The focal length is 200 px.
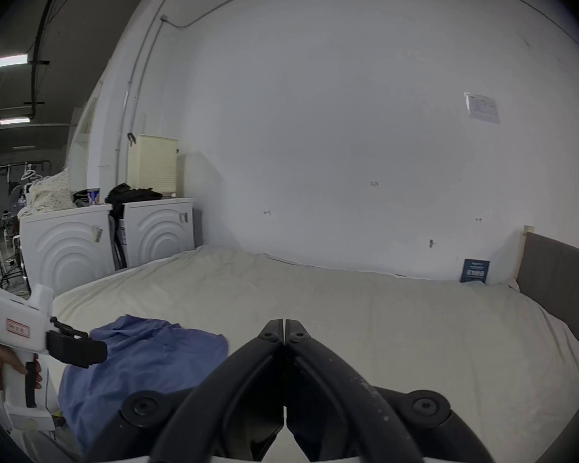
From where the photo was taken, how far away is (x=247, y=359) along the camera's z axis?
6.9 centimetres

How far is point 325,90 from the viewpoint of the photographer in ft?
3.322

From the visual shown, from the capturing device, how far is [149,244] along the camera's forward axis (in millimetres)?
1087

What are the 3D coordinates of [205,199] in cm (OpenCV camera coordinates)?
(-66.9, -25.9, 152.5)

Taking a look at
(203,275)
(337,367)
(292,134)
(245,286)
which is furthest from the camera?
(292,134)

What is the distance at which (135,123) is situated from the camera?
146.6cm

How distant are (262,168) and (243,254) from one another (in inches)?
22.04

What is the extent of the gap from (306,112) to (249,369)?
128.3 cm

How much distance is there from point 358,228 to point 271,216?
0.545 metres

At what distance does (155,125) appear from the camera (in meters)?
1.677

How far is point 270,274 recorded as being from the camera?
0.917 m

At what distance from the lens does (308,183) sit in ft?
3.774

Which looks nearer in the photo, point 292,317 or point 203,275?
point 292,317

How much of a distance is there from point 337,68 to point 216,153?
1.049 metres

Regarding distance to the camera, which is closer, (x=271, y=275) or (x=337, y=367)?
(x=337, y=367)

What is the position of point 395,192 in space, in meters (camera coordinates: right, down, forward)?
(0.551, -0.204, 0.954)

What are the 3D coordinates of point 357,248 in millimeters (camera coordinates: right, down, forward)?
(375, 92, 1077)

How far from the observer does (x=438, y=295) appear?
0.678m

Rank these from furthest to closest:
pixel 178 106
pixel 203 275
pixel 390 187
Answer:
pixel 178 106
pixel 390 187
pixel 203 275

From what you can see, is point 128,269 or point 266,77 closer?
point 128,269

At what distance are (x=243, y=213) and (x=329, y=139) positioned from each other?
0.748m

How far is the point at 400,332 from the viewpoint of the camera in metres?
0.482

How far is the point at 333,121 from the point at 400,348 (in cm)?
111.3
